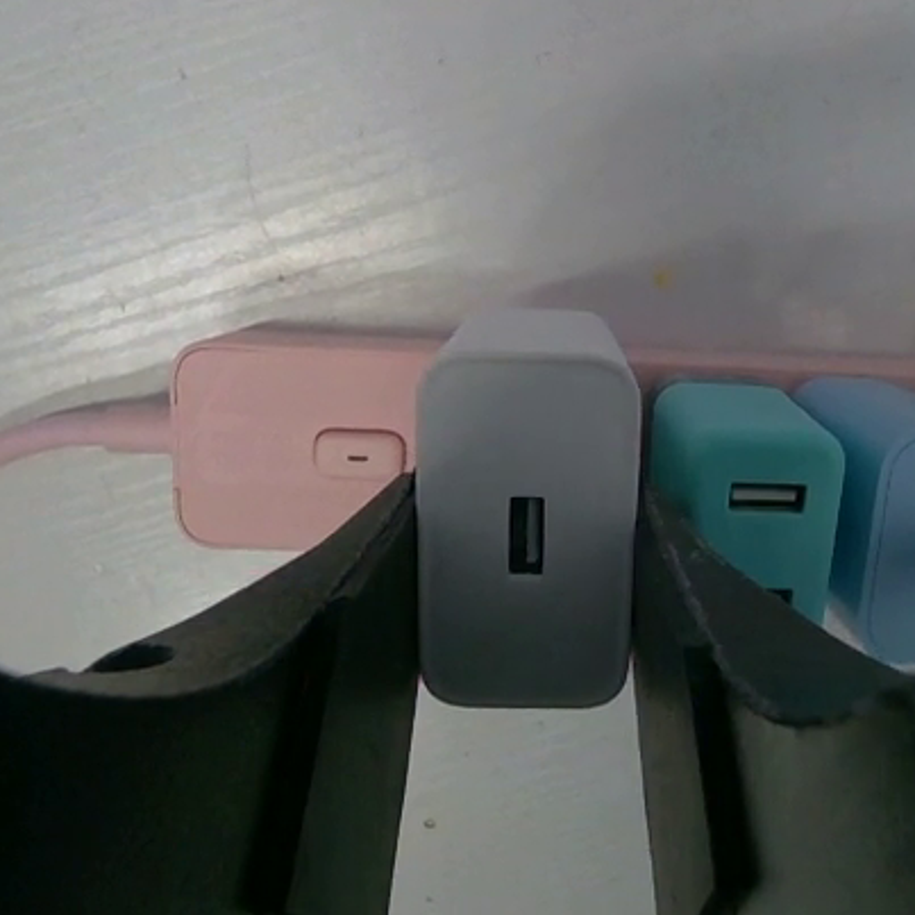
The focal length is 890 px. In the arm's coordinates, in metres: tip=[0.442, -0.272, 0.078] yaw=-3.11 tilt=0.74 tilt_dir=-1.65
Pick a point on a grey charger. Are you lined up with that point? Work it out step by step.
Grey charger: pixel (530, 405)
Spot straight below the gripper: (533, 499)
Offset right in the image ≈ -0.001 m
Offset up in the image ≈ 0.019 m
Image right, in the arm's axes = (cos(yaw), sin(yaw)) = (cos(-3.11), sin(-3.11)) = (-1.000, -0.032)
Image up, in the arm's axes = (-sin(yaw), cos(yaw)) = (0.032, -1.000)
Move = offset right × image right + offset up × image up = -0.001 × (-1.000, -0.032) + 0.019 × (0.032, -1.000) = (0.002, -0.019) m
New position = tip + move = (0.442, -0.272) + (0.002, -0.019) = (0.444, -0.291) m
Length of the move = √(0.002² + (-0.019)²) = 0.019 m
Lined up (within 0.02 m)? 0.019 < 0.02, so yes
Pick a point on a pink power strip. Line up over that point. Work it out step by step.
Pink power strip: pixel (291, 416)
Spot straight below the gripper: (533, 499)
Offset right in the image ≈ -0.047 m
Offset up in the image ≈ 0.007 m
Image right, in the arm's axes = (cos(yaw), sin(yaw)) = (cos(-3.11), sin(-3.11)) = (-1.000, -0.032)
Image up, in the arm's axes = (-sin(yaw), cos(yaw)) = (0.032, -1.000)
Move = offset right × image right + offset up × image up = -0.047 × (-1.000, -0.032) + 0.007 × (0.032, -1.000) = (0.047, -0.005) m
New position = tip + move = (0.442, -0.272) + (0.047, -0.005) = (0.489, -0.277) m
Length of the move = √(0.047² + (-0.005)²) = 0.047 m
Lined up to begin with (within 0.02 m)? 0.047 ≥ 0.02, so no
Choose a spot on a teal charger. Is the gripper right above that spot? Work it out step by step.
Teal charger: pixel (745, 466)
Spot straight below the gripper: (533, 499)
Offset right in the image ≈ 0.033 m
Offset up in the image ≈ 0.008 m
Image right, in the arm's axes = (cos(yaw), sin(yaw)) = (cos(-3.11), sin(-3.11)) = (-1.000, -0.032)
Image up, in the arm's axes = (-sin(yaw), cos(yaw)) = (0.032, -1.000)
Move = offset right × image right + offset up × image up = 0.033 × (-1.000, -0.032) + 0.008 × (0.032, -1.000) = (-0.033, -0.009) m
New position = tip + move = (0.442, -0.272) + (-0.033, -0.009) = (0.409, -0.281) m
Length of the move = √((-0.033)² + (-0.009)²) = 0.034 m
Lined up (within 0.02 m)? 0.034 ≥ 0.02, so no
